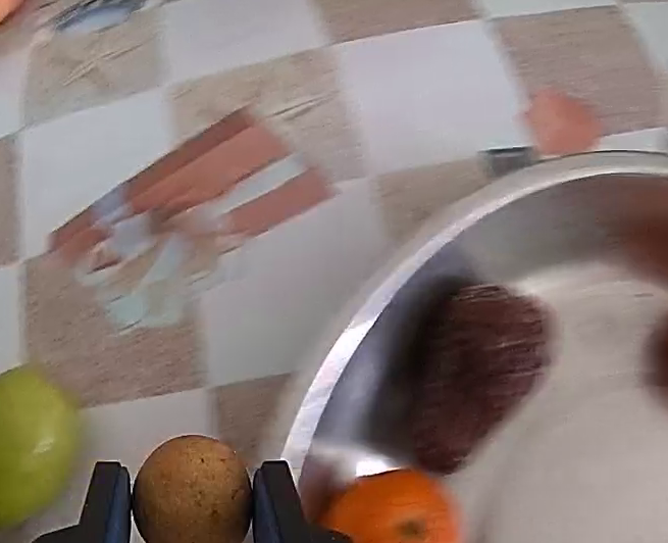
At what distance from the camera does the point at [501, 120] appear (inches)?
It's roughly 8.6 inches from the lens.
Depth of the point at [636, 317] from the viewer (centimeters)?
18.8 centimeters, roughly.
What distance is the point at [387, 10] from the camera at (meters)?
I'd say 0.241 meters.
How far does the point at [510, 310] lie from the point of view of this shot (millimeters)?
163 millimeters or so.
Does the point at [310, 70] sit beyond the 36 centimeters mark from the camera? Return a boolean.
false
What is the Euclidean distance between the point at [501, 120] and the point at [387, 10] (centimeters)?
Around 6.8 centimeters.
